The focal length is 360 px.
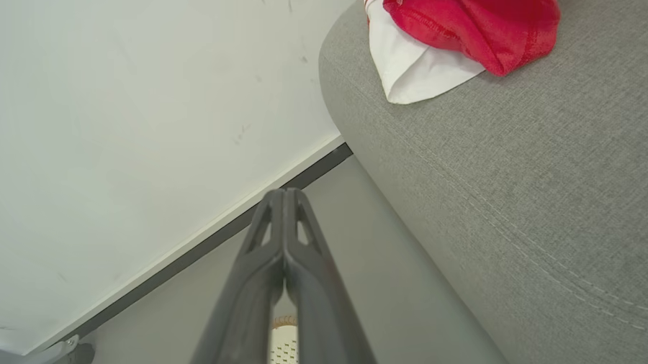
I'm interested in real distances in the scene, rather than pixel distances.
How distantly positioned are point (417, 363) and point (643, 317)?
374 millimetres

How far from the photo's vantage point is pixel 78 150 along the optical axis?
62.5cm

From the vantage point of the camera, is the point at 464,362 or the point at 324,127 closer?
the point at 464,362

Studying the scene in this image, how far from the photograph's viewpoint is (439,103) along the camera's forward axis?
0.891 feet

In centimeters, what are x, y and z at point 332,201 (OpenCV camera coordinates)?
(1.7, 4.0, 74.2)

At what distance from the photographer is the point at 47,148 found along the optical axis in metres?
0.61

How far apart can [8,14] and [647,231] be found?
2.458 feet

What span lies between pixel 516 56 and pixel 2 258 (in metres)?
0.99

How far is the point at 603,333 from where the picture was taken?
0.17 metres

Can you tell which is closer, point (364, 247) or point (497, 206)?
point (497, 206)

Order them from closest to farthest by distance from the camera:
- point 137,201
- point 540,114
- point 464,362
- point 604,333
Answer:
1. point 604,333
2. point 540,114
3. point 464,362
4. point 137,201

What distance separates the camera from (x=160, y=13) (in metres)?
0.54

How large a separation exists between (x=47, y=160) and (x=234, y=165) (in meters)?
0.35

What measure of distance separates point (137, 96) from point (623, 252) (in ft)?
2.18

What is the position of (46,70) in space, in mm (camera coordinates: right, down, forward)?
(-454, -185, 538)

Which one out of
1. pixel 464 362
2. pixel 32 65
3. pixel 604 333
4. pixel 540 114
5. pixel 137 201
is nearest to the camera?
pixel 604 333

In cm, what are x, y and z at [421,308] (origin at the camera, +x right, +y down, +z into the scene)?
(14.2, 18.5, 51.8)

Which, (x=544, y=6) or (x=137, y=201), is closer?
(x=544, y=6)

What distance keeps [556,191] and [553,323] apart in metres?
0.07

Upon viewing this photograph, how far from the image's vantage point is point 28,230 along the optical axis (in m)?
0.69

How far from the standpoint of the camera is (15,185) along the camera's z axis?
62.7 centimetres

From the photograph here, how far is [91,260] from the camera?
0.77 meters

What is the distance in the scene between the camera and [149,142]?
652 mm
